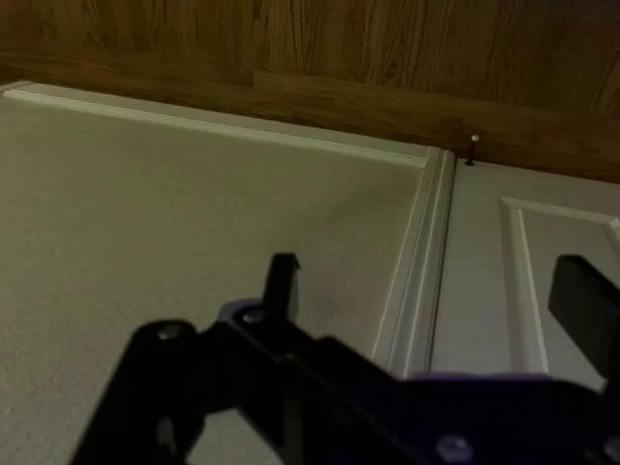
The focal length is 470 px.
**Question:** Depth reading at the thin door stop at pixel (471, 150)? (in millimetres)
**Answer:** 1220

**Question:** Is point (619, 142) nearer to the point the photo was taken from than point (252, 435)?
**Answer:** nope

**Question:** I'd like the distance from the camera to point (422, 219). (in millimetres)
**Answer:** 915

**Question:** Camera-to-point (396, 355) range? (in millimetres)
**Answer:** 592

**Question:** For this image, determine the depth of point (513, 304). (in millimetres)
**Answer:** 718

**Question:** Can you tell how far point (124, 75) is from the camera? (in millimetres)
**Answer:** 1466

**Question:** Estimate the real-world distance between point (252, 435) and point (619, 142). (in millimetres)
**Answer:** 1128

